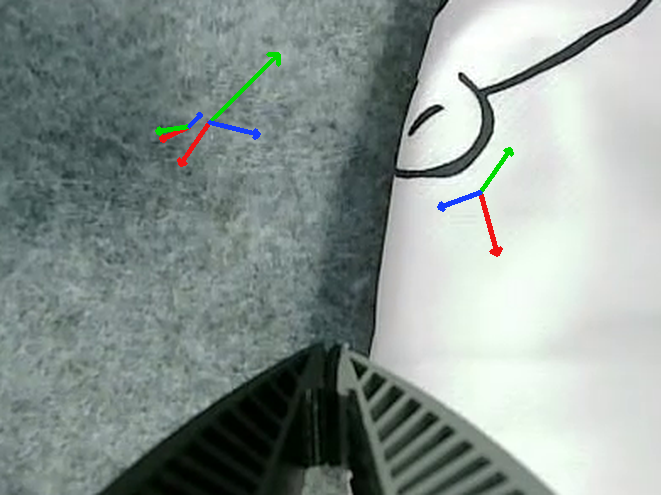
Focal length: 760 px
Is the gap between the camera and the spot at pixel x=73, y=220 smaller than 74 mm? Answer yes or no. No.
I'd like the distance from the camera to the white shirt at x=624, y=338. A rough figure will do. It's roughly 157 mm from the lens.
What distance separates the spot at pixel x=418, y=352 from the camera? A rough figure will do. Maybe 155 mm.
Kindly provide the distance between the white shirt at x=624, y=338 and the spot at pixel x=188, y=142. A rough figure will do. I get 105 mm.
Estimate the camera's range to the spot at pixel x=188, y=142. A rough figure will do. Roughly 176 mm from the viewpoint.
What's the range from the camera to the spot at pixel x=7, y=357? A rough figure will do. Around 170 mm.
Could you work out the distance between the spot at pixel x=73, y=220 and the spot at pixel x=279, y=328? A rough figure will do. Just about 51 mm.
